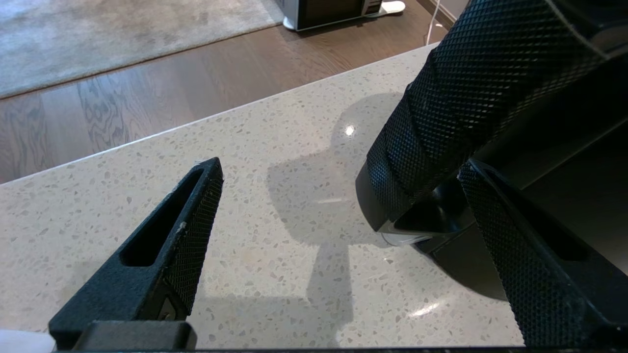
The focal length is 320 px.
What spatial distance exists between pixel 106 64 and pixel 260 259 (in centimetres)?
155.4

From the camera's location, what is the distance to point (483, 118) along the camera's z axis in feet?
0.28

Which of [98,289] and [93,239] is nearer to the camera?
[98,289]

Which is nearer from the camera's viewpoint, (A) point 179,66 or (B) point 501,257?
(B) point 501,257

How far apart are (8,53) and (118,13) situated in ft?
1.58

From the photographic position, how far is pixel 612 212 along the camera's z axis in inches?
4.95

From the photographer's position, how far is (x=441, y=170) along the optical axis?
0.348 ft

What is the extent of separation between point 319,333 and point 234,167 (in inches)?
5.13

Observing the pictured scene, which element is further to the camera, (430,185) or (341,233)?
(341,233)

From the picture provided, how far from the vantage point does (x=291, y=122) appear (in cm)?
26.4

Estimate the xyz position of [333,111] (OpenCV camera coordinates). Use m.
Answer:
(0.016, -0.061, 0.274)

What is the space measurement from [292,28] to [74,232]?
1540 millimetres

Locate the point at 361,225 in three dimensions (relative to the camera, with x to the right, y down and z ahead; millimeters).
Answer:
(34, 32, 228)

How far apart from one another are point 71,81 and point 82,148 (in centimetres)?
35.9

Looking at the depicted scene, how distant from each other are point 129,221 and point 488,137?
0.716ft

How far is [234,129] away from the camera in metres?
0.26

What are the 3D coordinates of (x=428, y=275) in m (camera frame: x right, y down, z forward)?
(0.078, 0.065, 0.216)

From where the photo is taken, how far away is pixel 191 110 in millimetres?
1296

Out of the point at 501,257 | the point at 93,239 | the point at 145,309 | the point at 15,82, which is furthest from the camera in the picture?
the point at 15,82

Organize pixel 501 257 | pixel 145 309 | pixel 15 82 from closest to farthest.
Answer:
pixel 145 309, pixel 501 257, pixel 15 82

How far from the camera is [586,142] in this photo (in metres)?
0.11

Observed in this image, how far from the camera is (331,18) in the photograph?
5.016 ft

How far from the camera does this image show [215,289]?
0.649 ft
